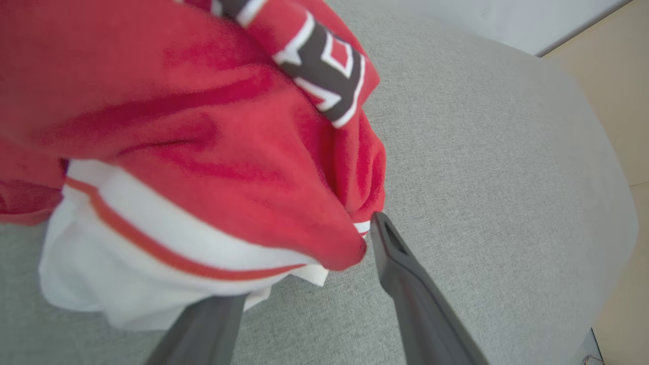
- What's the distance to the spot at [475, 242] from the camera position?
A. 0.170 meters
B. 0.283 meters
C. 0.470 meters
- A. 0.170 meters
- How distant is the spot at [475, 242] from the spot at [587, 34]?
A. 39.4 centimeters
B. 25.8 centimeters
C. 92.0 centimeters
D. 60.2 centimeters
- C. 92.0 centimeters
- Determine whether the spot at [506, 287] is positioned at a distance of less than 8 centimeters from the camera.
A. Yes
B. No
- B. No
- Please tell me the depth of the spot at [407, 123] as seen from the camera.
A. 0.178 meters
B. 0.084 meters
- A. 0.178 meters
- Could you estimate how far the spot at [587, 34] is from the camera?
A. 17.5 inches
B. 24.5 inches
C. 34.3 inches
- B. 24.5 inches
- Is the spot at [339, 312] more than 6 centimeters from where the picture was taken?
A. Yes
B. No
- A. Yes
